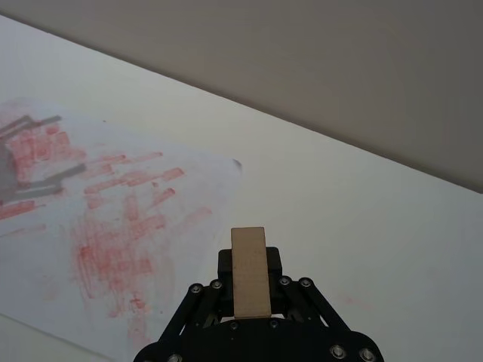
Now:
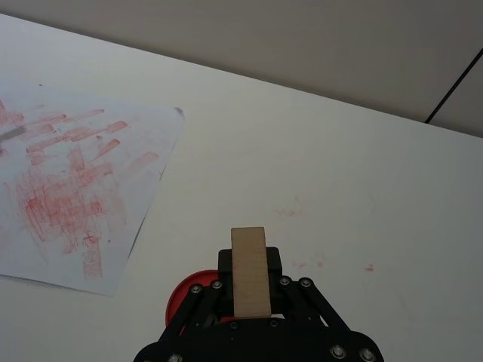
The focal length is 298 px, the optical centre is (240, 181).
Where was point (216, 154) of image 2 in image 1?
[271, 217]
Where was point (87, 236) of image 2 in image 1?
[134, 299]
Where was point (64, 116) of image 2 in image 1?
[123, 157]
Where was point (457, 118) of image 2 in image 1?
out of view
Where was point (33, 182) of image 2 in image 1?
[87, 228]
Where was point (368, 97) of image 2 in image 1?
[440, 168]
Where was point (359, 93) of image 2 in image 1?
[430, 162]
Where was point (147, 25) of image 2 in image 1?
[214, 68]
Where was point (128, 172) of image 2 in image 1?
[181, 228]
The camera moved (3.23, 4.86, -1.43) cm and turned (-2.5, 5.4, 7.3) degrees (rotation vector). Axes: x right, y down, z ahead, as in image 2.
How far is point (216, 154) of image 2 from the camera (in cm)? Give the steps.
Match in image 1: (271, 217)
Lens distortion: small
Corrected for the turn = (271, 217) rotated by (2.5, -5.4, -7.3) degrees = (246, 201)
Disparity in y = 201 - 154 = 47 px
Pixels from centre = 201 - 181 = 20 px
Depth = (focal length * move down - pixels from centre * move ahead) / disparity = (298 * 4.86 - 20 * (-1.43)) / 47 = (1448.28 - (-28.6)) / 47 = 1476.88 / 47 = 31.4 cm
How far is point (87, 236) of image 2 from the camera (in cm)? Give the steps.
Match in image 1: (134, 299)
Lens distortion: small
Corrected for the turn = (134, 299) rotated by (2.5, -5.4, -7.3) degrees = (119, 303)
Disparity in y = 303 - 236 = 67 px
Pixels from centre = 303 - 181 = 122 px
Depth = (focal length * move down - pixels from centre * move ahead) / disparity = (298 * 4.86 - 122 * (-1.43)) / 67 = (1448.28 - (-174.46)) / 67 = 1622.74 / 67 = 24.2 cm
